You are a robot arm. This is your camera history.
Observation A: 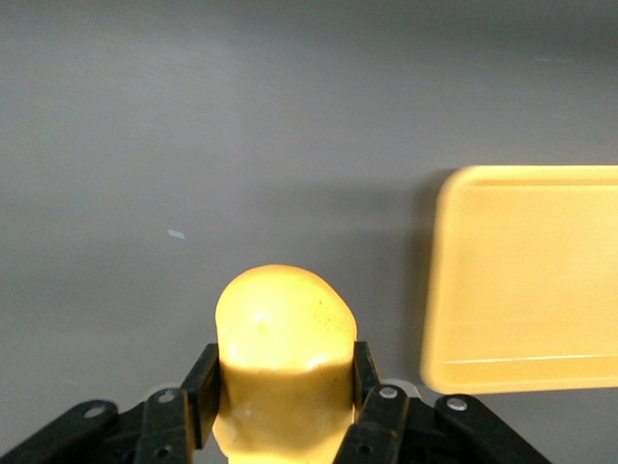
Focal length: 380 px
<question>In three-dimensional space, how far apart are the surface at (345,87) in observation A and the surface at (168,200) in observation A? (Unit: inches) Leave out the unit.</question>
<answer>8.0</answer>
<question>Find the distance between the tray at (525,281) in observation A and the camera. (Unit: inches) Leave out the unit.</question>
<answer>16.4</answer>
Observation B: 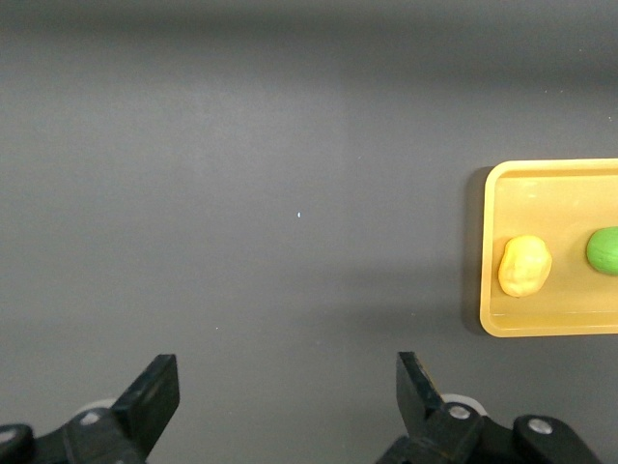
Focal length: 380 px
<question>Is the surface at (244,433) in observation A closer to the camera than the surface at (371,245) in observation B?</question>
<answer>yes</answer>
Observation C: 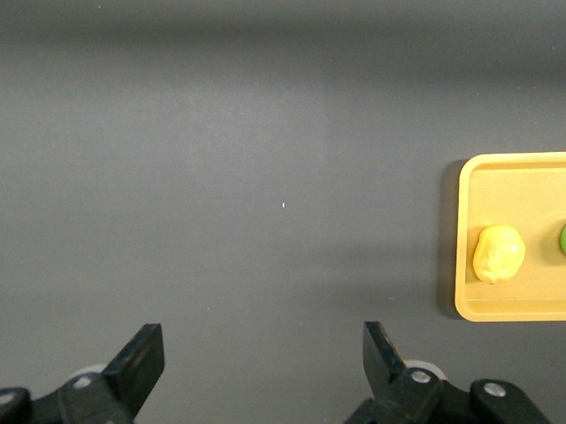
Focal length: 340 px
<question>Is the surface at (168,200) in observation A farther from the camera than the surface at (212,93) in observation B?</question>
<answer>no</answer>
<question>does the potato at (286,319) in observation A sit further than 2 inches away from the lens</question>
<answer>yes</answer>
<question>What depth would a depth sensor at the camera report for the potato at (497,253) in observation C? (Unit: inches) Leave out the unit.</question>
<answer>19.8</answer>
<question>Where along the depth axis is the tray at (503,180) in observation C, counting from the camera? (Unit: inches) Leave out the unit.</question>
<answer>21.0</answer>
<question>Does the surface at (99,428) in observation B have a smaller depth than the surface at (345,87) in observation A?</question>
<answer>yes</answer>
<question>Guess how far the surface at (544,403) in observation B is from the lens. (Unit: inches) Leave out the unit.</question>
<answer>23.8</answer>
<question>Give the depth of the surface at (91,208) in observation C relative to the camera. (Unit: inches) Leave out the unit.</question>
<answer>22.2</answer>
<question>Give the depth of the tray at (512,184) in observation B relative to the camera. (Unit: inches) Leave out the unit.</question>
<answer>21.9</answer>
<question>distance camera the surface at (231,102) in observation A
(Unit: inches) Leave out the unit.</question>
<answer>13.7</answer>
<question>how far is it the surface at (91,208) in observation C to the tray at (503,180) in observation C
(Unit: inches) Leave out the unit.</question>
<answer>26.2</answer>
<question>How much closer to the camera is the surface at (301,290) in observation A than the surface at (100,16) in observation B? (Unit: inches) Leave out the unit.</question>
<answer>14.8</answer>
